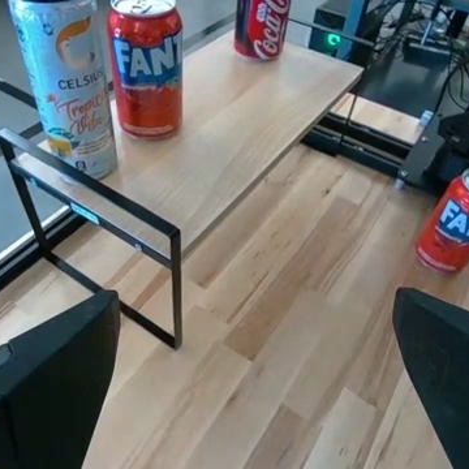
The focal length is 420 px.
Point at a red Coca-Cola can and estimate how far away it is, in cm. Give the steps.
Pixel: (266, 41)
Opposite edges: (236, 26), (284, 31)
Size in the image = sqrt((284 - 236)^2 + (31 - 26)^2) = 48 px
Actual size: about 6.0 cm
Distance from the camera = focal length * actual size / size in the image = 420 * 6.0 / 48 = 52.5 cm
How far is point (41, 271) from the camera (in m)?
0.493
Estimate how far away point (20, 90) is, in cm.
235.5
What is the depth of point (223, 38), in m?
0.583
